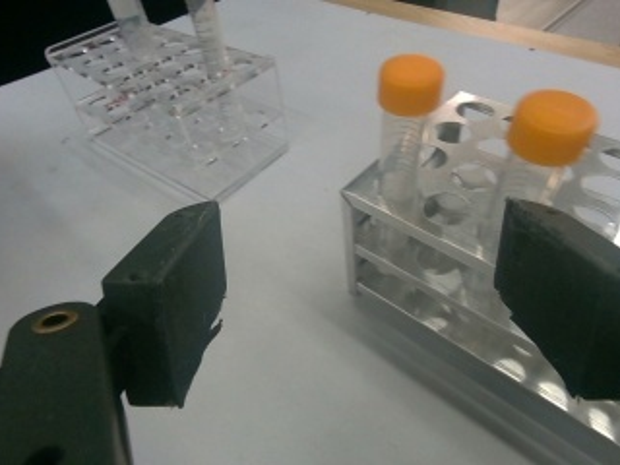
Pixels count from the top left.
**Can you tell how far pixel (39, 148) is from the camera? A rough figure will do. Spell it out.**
thirty-six centimetres

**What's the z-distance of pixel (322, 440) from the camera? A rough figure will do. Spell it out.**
eighteen centimetres

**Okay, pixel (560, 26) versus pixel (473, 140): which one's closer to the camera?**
pixel (473, 140)

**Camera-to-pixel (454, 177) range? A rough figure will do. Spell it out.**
eighteen centimetres

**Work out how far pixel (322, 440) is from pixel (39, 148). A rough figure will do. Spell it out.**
thirty-three centimetres

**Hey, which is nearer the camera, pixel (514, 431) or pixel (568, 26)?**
pixel (514, 431)

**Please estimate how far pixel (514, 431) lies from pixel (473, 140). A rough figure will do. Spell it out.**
thirteen centimetres

